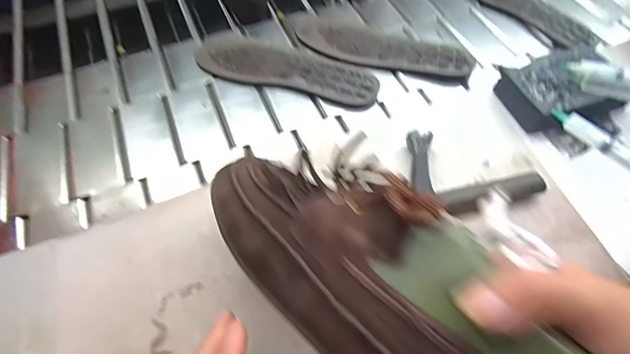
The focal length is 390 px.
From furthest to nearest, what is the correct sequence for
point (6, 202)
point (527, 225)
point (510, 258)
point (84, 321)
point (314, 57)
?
point (314, 57) > point (6, 202) > point (527, 225) > point (84, 321) > point (510, 258)

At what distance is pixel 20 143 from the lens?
0.485 metres

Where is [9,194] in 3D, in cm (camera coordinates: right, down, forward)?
(-35.1, 2.0, 44.4)

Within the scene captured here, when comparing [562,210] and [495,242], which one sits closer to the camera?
[495,242]

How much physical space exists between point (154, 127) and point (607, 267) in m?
0.519

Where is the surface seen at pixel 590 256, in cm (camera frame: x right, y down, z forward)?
(25.5, 7.4, 35.8)

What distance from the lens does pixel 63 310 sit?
31.8cm

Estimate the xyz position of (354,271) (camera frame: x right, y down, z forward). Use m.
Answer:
(0.021, 0.051, 0.209)

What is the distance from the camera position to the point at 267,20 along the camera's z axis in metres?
0.623

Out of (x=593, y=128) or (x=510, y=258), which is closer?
(x=510, y=258)

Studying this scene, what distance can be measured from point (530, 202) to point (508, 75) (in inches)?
5.94

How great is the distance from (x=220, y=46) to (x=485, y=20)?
1.412 feet

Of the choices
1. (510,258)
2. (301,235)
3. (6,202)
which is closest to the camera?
(510,258)

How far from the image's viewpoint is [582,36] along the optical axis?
0.604m

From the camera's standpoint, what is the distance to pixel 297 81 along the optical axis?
0.538m

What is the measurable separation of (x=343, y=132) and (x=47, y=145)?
1.226 feet

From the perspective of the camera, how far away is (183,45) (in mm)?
591

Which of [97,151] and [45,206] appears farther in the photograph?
[97,151]

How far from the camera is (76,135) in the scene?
19.51 inches

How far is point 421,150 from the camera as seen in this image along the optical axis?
393 millimetres

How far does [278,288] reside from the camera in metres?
0.218

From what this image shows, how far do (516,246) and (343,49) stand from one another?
17.63 inches

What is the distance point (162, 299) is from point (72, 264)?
90mm
